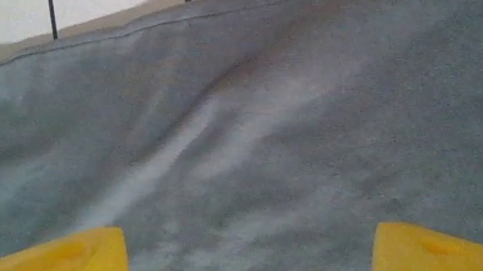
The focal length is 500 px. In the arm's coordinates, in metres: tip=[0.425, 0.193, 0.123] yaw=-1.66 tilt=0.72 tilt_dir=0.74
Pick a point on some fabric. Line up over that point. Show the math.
Fabric: pixel (446, 88)
Going straight down, the gripper lands at: (404, 159)
Offset right in the picture ≈ 0.015 m
Offset up in the picture ≈ 0.026 m
Picture right, in the arm's axes = (cos(yaw), sin(yaw)) = (cos(-1.66), sin(-1.66)) = (-0.089, -0.996)
Picture up, in the arm's axes = (-sin(yaw), cos(yaw)) = (0.996, -0.089)
Move = offset right * picture right + offset up * picture up = 0.015 * (-0.089, -0.996) + 0.026 * (0.996, -0.089) = (0.025, -0.017) m
Goal = tip + move = (0.425, 0.193) + (0.025, -0.017) = (0.450, 0.176) m
Length of the move = sqrt(0.025^2 + (-0.017)^2) = 0.030 m
Lined up to begin with (within 0.02 m)? 0.030 >= 0.02, so no
